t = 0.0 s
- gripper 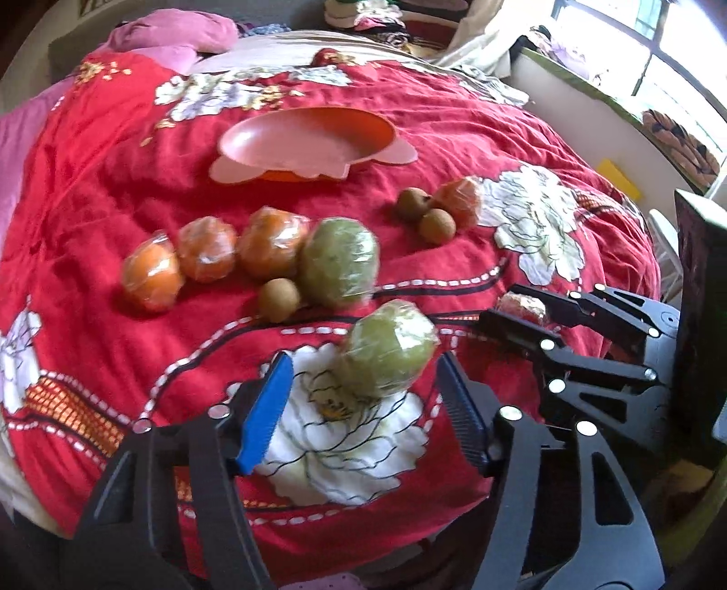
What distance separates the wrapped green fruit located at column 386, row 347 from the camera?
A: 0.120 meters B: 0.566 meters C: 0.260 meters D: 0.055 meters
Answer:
A
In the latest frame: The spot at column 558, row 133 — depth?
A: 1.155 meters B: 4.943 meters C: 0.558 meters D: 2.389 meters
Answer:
A
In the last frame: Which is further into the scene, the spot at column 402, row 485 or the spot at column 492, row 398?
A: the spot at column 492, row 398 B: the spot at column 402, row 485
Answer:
B
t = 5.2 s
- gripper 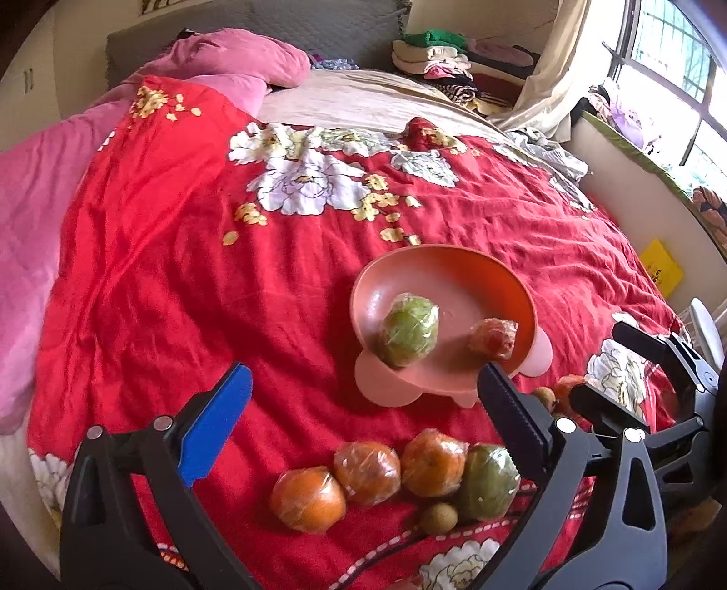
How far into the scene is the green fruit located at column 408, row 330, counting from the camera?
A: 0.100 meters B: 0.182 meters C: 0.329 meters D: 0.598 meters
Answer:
B
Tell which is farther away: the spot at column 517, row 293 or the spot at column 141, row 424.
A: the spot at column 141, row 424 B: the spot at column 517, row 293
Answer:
B
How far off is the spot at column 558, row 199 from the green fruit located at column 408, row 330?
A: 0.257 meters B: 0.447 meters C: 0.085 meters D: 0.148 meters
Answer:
B
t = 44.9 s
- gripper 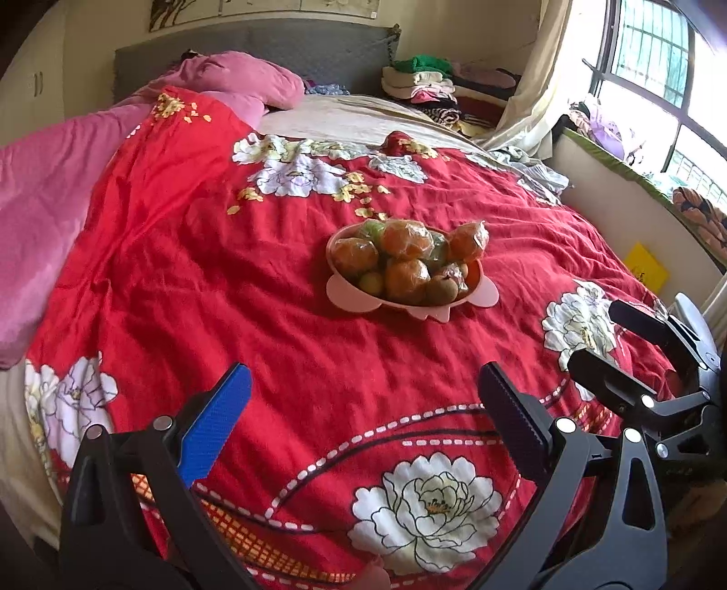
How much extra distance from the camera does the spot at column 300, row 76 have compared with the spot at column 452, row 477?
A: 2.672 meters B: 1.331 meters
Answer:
B
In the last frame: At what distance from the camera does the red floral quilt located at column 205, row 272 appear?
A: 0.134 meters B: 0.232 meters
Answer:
B
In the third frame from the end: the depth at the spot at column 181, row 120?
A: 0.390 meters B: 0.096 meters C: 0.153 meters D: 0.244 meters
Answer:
D
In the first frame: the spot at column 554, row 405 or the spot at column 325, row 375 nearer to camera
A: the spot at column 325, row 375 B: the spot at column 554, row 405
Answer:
B
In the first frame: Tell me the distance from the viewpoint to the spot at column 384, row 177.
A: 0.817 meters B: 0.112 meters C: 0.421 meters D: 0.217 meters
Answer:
D
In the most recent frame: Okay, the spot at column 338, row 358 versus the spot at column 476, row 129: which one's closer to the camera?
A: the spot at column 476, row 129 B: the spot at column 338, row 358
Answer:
B
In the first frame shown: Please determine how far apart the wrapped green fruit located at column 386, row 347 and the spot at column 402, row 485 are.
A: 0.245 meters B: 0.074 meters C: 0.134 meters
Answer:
B
